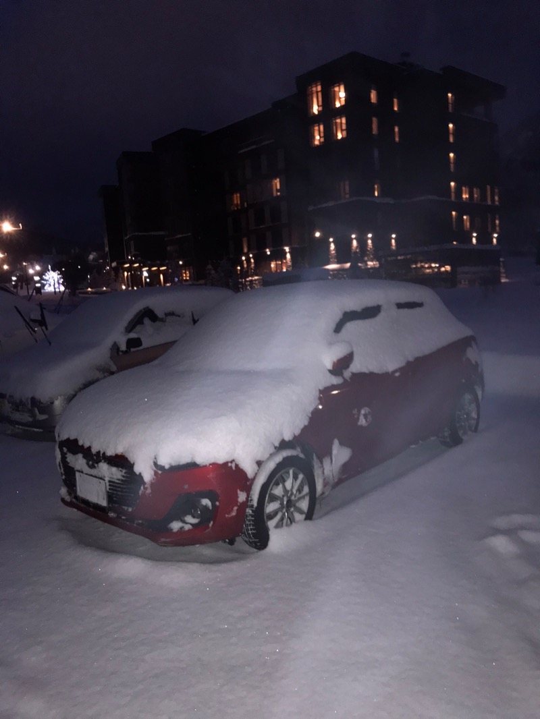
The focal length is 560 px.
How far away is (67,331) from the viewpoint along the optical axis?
25.7 ft

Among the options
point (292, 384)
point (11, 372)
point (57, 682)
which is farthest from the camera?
point (11, 372)

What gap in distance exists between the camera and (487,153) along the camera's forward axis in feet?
170

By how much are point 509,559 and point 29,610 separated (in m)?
2.91

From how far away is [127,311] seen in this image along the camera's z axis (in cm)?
751

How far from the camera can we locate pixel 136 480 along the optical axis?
3510mm

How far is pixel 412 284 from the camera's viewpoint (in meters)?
5.68

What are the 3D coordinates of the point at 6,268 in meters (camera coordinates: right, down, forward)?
(-32.27, -11.20, 69.06)

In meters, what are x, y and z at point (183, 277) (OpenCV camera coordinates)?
(-9.67, -9.15, 62.91)

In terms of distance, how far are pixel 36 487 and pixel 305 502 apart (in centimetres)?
277

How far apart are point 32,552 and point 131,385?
139 centimetres

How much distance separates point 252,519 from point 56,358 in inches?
167

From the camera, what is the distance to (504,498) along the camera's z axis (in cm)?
439

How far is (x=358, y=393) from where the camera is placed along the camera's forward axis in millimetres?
4426

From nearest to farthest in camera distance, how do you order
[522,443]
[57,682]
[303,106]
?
[57,682] < [522,443] < [303,106]

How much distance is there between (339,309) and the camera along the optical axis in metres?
4.70

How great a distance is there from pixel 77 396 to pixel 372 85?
45017 millimetres

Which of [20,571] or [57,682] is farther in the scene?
[20,571]

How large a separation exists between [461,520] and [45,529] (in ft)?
10.2

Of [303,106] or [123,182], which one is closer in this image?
[303,106]

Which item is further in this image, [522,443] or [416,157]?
[416,157]

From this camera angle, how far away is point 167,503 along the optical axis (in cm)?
341

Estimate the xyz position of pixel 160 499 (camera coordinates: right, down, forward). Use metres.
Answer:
(-0.66, 0.85, 3.42)
